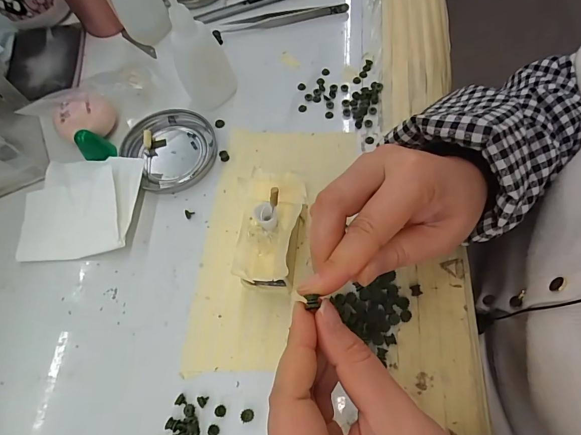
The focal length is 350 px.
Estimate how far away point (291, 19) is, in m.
0.351
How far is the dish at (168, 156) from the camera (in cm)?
30.2
